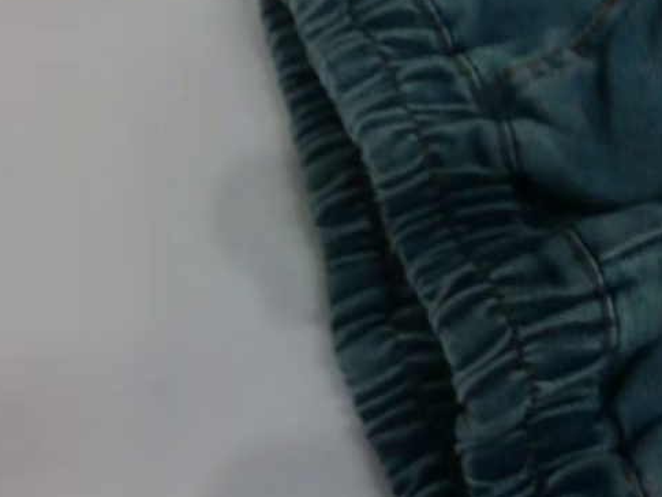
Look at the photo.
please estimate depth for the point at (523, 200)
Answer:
214 millimeters
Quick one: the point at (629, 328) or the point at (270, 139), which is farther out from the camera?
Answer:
the point at (270, 139)
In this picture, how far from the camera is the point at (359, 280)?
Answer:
216 millimeters
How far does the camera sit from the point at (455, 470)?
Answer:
204 millimeters
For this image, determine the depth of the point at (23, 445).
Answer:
214 millimeters
